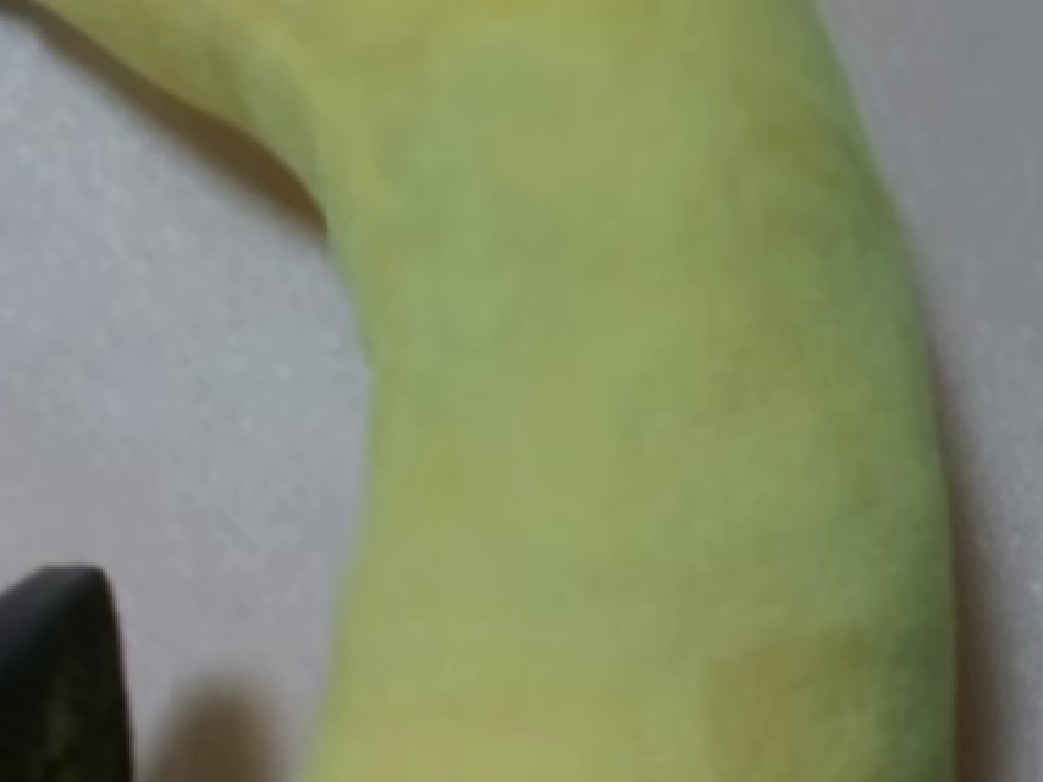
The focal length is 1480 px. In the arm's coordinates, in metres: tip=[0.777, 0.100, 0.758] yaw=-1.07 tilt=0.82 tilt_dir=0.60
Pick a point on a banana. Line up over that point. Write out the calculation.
Banana: pixel (619, 326)
Spot straight below the gripper: (676, 650)
Error right in the image: about -0.002 m
Error up in the image: about 0.017 m
Image right, in the arm's axes = (cos(yaw), sin(yaw)) = (cos(-1.07), sin(-1.07)) = (0.480, -0.877)
Image up, in the arm's axes = (-sin(yaw), cos(yaw)) = (0.877, 0.480)
Move = error right * image right + error up * image up = -0.002 * (0.480, -0.877) + 0.017 * (0.877, 0.480) = (0.014, 0.010) m
Goal = tip + move = (0.777, 0.100) + (0.014, 0.010) = (0.791, 0.110) m
Distance to move = sqrt(0.014^2 + 0.010^2) = 0.017 m
Lined up already (within 0.02 m)? 0.017 < 0.02, so yes
